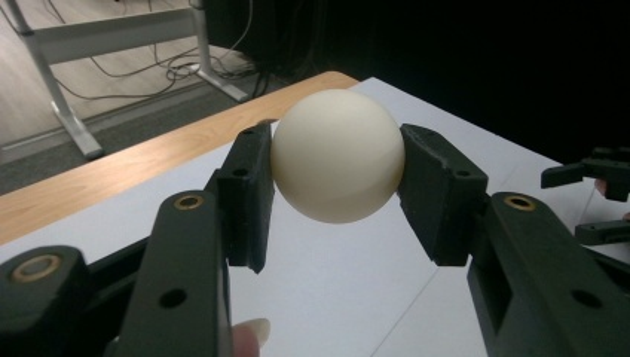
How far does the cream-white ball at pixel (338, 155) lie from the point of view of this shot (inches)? 4
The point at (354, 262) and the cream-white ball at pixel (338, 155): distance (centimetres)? 24
